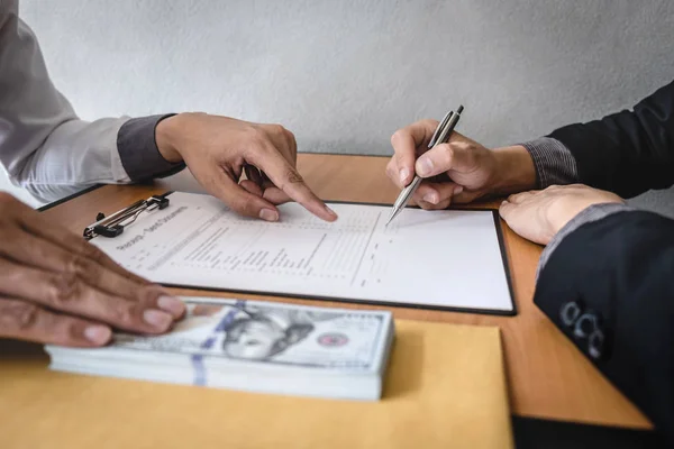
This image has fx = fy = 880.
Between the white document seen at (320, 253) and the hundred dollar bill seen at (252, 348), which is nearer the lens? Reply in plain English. When the hundred dollar bill seen at (252, 348) and the white document seen at (320, 253) are compared by distance to the camera, the closer is the hundred dollar bill.
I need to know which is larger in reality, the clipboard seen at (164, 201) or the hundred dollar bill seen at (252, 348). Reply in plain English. If the clipboard seen at (164, 201) and the hundred dollar bill seen at (252, 348) were placed side by side, the bigger would be the clipboard.
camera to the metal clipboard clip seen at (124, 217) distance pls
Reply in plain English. The camera is separated from the metal clipboard clip seen at (124, 217) by 61.4 cm.
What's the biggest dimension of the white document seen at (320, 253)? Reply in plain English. At its longest, the white document seen at (320, 253) measures roughly 26.2 cm.
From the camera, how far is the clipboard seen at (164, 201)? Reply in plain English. Looking through the camera, the clipboard seen at (164, 201) is about 65.2 cm away.
